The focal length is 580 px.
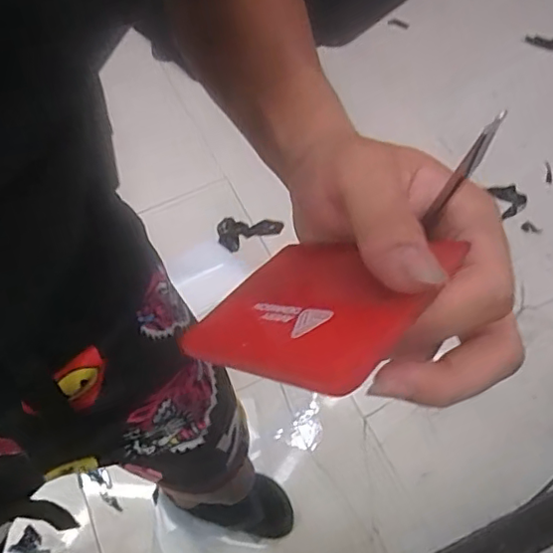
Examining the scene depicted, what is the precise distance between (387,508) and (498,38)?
1615mm

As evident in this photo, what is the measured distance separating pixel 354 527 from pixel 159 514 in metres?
0.39

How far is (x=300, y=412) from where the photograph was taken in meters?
1.27

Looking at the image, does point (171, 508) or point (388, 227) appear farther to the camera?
point (171, 508)

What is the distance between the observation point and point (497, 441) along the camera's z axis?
47.70 inches

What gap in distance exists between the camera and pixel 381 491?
3.885 ft

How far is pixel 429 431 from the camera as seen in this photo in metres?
1.22

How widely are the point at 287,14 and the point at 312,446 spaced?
1.03 m

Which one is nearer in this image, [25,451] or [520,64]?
[25,451]

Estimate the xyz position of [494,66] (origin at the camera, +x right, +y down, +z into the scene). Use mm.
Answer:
(743, -716, 1982)

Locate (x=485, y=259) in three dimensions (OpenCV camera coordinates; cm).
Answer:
(7.1, -0.6, 19.8)

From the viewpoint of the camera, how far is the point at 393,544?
1125 mm

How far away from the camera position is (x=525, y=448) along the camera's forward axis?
120.1 centimetres

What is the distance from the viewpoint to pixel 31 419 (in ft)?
1.48

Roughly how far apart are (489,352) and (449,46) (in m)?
2.13

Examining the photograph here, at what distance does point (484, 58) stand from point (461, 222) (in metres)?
2.05

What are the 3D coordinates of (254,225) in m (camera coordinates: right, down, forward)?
(-0.060, -0.138, 1.574)

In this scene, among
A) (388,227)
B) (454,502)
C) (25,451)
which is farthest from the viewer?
(454,502)

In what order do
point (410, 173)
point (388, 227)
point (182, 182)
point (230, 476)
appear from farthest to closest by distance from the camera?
point (182, 182)
point (230, 476)
point (410, 173)
point (388, 227)

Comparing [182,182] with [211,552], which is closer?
[211,552]

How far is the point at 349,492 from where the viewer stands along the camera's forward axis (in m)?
1.19

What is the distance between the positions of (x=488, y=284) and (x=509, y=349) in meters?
0.03

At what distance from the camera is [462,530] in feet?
3.66
